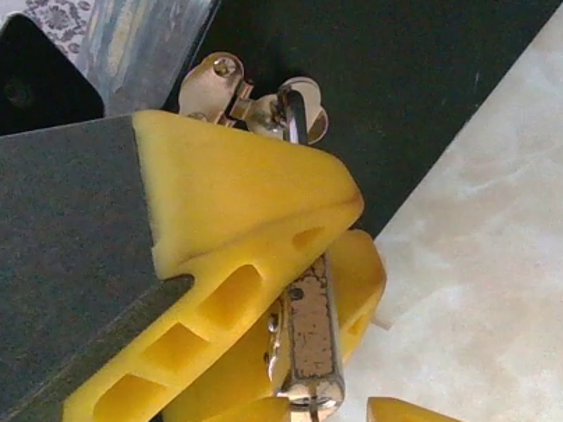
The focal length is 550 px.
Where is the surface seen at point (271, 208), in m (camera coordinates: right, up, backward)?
(-0.002, 0.000, -0.090)

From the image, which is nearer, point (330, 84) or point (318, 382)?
point (318, 382)

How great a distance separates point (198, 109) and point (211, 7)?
0.02 m

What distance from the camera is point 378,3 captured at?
0.13 m

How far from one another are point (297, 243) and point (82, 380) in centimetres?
3.9

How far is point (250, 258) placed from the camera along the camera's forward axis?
0.286ft

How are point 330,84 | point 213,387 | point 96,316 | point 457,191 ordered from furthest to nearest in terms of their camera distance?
1. point 457,191
2. point 330,84
3. point 213,387
4. point 96,316

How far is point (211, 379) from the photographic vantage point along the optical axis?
4.75 inches

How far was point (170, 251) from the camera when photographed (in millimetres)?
82

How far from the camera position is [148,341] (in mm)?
83

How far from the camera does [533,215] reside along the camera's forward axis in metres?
0.14

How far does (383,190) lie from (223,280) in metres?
0.09

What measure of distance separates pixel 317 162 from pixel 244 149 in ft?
0.05

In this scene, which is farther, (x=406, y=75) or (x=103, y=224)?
(x=406, y=75)

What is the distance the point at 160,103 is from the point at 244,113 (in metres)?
0.02

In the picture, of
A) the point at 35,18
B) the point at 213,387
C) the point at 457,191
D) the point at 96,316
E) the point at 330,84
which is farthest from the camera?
the point at 35,18

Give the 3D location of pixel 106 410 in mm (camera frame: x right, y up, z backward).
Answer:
(-28, -32, -89)

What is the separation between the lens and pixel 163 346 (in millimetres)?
90

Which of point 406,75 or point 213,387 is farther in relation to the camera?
point 406,75

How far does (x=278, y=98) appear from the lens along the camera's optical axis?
133 mm

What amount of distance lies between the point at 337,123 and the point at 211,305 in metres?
0.08

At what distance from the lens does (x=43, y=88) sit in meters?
0.16

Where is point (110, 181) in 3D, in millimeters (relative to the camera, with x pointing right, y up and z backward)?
(-28, 5, -93)
